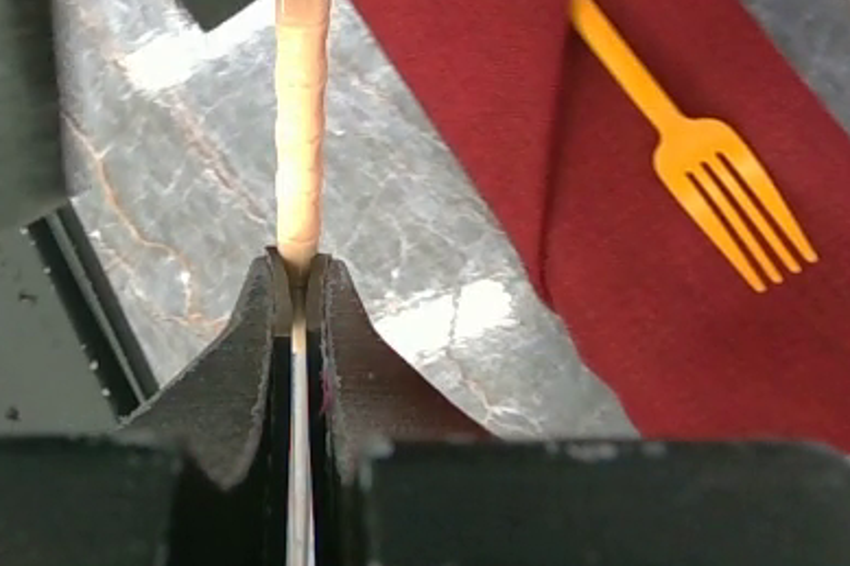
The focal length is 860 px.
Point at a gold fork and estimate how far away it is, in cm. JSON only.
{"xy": [709, 171], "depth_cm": 23.7}
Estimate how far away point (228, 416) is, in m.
0.083
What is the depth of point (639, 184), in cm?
24.4
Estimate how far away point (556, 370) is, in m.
0.284
